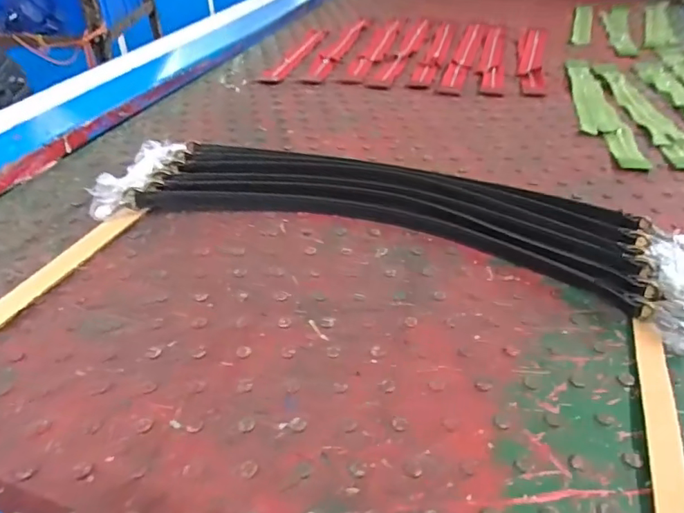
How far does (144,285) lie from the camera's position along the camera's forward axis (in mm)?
426

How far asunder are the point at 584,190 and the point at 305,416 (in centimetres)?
38.6

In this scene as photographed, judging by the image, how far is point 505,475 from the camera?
0.961ft

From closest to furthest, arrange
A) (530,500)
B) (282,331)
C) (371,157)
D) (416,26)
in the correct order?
(530,500)
(282,331)
(371,157)
(416,26)

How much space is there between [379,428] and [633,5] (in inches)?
48.35

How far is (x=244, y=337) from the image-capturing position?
0.376m

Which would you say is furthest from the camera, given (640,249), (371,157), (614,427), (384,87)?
(384,87)

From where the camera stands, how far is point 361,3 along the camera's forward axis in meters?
1.241

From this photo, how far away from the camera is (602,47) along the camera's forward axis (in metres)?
0.934

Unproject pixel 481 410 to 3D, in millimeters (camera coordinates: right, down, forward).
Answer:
(87, 96, 326)

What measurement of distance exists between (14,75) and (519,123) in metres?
0.900

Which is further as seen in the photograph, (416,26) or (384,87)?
(416,26)

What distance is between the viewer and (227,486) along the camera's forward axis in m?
0.286

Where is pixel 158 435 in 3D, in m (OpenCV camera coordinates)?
(-0.111, 0.108, 0.313)

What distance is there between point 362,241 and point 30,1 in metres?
1.365

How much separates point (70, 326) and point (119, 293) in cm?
4.5

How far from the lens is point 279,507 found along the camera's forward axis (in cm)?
27.9

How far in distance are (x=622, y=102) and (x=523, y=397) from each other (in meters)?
0.575

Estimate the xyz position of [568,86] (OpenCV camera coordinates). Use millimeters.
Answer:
(337, -253, 774)

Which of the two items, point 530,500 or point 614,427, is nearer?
point 530,500

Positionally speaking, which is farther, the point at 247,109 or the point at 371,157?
the point at 247,109

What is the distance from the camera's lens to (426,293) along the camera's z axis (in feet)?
1.351

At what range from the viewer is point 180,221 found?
19.39 inches
